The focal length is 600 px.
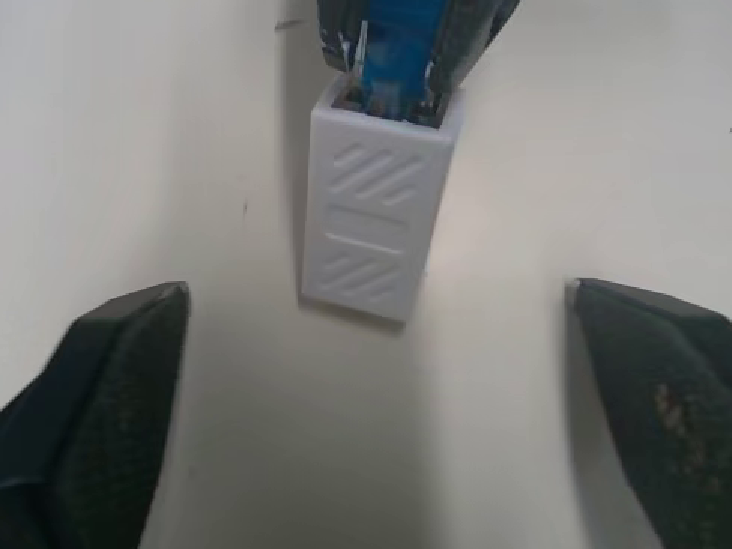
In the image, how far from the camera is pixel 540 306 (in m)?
0.104

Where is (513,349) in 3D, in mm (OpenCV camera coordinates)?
(25, 13, 102)

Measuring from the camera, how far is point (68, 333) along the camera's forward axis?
0.072m

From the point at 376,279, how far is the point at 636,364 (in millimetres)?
38

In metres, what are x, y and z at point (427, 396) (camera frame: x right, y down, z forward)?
(0.010, 0.020, 0.098)

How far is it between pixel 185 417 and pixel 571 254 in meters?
0.072

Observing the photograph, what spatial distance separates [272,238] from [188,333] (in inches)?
0.89

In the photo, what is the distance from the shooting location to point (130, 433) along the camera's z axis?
0.072m

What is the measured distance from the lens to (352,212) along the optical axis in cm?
8.7

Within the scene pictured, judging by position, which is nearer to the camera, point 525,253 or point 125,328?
point 125,328

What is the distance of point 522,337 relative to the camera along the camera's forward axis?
4.03 inches

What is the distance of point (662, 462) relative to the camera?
0.252ft

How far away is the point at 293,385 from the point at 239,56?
0.234 ft

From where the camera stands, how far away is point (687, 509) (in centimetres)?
7.2

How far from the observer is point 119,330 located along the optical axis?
73 mm

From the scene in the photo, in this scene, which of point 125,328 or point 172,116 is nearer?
point 125,328

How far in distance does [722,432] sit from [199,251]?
0.272 ft

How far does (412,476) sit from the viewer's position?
9.4cm

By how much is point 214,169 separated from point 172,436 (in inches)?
1.99

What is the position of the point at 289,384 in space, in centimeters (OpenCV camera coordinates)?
(-1.3, 1.8, 9.9)
